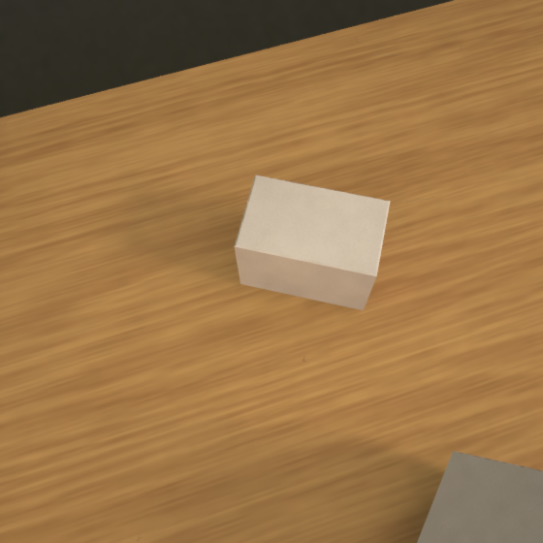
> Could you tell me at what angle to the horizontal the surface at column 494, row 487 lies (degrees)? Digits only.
59
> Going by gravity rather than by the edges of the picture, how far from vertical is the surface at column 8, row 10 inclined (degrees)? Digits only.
0
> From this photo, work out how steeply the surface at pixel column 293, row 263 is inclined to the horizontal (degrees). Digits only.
89
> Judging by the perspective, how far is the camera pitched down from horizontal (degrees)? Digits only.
66
